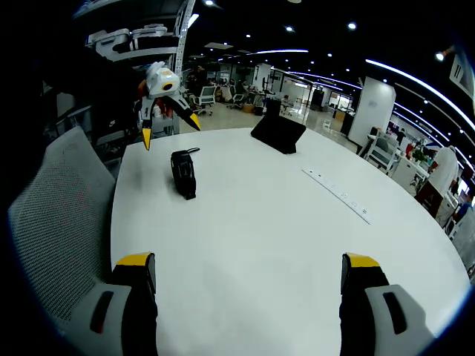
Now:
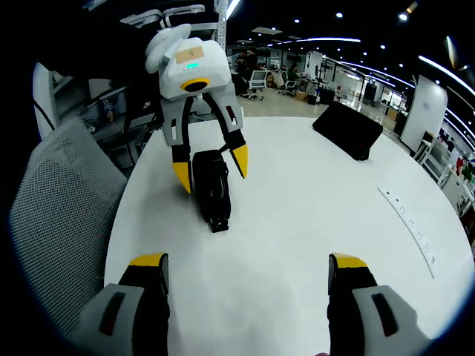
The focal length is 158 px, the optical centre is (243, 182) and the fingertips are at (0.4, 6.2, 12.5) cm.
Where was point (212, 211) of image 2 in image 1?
[184, 187]
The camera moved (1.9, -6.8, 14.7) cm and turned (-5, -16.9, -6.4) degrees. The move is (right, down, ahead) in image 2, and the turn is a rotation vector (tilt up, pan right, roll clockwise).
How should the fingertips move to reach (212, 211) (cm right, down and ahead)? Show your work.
Same point in image 1: (184, 187)
Lens distortion: small
Corrected for the turn = (184, 187) rotated by (5, 16.9, 6.4) degrees = (234, 170)
Parallax in y = 170 − 211 = -41 px
Pixels from centre = 170 − 182 = -12 px
Depth = (focal length × move down − pixels from centre × move ahead) ÷ parallax = (158 × (-6.8) − (-12) × 14.7) ÷ (-41) = (-1074.4 − (-176.4)) ÷ (-41) = -898 ÷ (-41) = 21.9 cm
Right of the camera ≈ -4.4 cm
Down from the camera ≈ 4.2 cm
Offset = (right, down, depth) − fingertips = (-4.4, 4.2, 21.9) − (0.4, 6.2, 12.5) = (-4.8, -2.0, 9.4) cm
Between the fingers? no
